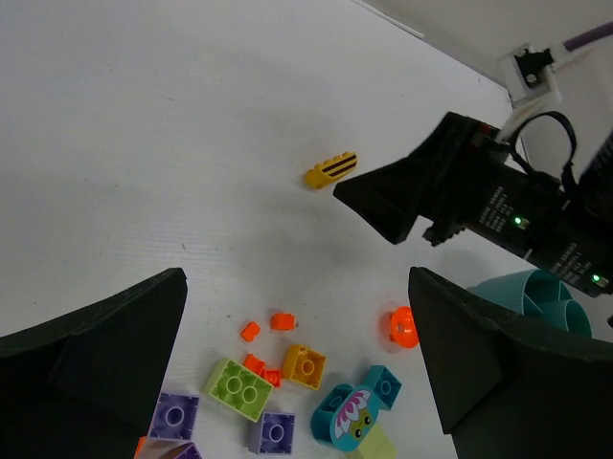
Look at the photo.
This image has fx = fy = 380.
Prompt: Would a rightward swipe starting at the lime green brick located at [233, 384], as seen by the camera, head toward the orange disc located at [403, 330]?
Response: Yes

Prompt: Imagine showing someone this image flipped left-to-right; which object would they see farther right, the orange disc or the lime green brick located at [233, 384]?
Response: The lime green brick

